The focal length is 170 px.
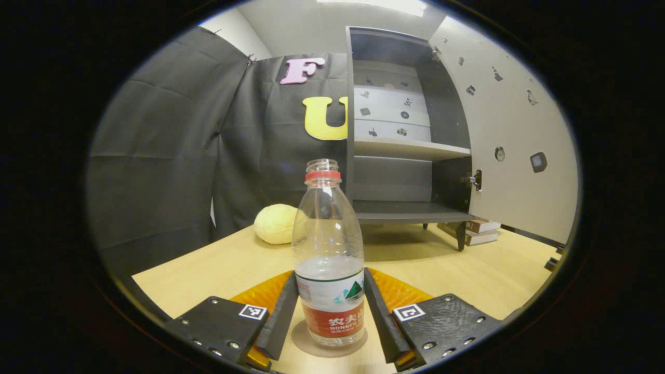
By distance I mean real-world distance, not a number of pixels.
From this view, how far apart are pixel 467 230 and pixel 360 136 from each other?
493 millimetres

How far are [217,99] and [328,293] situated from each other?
106.2 centimetres

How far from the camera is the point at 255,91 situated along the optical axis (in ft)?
2.50

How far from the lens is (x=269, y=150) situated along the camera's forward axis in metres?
0.76

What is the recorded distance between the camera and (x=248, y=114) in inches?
29.12

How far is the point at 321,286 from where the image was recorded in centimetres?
10.2

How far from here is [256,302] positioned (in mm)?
78

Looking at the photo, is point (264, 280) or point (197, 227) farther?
point (197, 227)

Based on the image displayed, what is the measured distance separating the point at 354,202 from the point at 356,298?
433 mm

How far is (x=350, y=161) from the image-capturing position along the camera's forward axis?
0.34 metres

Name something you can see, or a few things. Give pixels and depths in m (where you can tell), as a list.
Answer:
- light wooden tabletop (483,270)
- open grey cabinet (410,213): 0.378 m

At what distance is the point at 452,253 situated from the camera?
1.146 feet

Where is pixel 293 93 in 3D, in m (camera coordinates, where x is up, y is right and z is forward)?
(0.614, -0.220, 0.774)

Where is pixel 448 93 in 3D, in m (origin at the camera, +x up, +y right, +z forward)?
(0.389, 0.421, 0.380)

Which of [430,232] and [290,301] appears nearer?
[290,301]

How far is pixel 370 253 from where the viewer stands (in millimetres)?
423

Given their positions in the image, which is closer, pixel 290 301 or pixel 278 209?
pixel 290 301

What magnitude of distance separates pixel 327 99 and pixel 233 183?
0.71m
